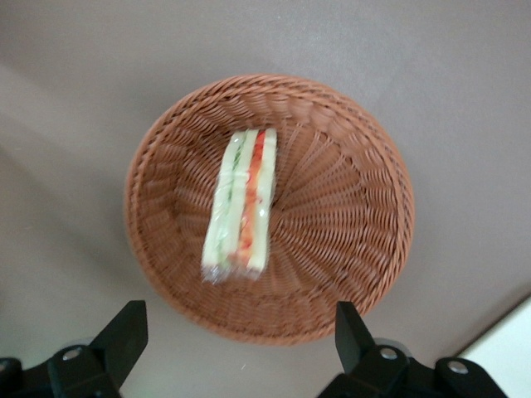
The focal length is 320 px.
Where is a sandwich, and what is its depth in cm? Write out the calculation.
Position in the image: (241, 204)
Endpoints: (213, 203), (270, 208)
Size in pixels = √((270 - 213)² + (208 - 203)²) = 57 px
True size ≈ 4.9 cm
Depth = focal length · true size / size in pixels = 320 · 4.9 / 57 = 27.5 cm
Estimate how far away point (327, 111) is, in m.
0.29
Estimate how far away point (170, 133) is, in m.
0.31
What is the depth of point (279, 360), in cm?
44.9
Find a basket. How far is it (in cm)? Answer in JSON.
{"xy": [348, 207], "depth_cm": 35.3}
